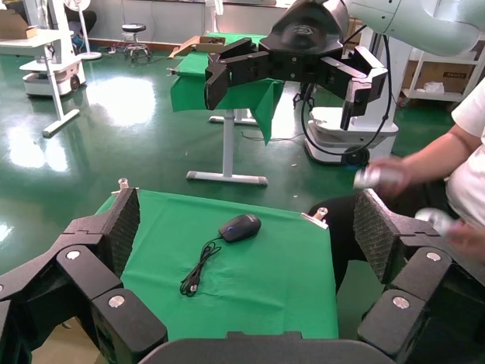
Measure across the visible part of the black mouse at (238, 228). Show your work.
Real size ≈ 10.5 cm
Opposite edges: (219, 236), (259, 220)
Size in pixels = √((259 - 219)² + (236 - 220)²) = 43 px
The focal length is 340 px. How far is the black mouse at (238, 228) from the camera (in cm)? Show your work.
Distance from the camera = focal length × real size / size in pixels = 340 × 10.5 / 43 = 83.0 cm
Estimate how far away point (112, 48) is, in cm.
576.8
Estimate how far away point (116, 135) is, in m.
3.178
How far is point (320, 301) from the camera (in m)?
0.672
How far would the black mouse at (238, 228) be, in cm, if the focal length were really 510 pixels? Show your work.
Distance from the camera = focal length × real size / size in pixels = 510 × 10.5 / 43 = 124.5 cm
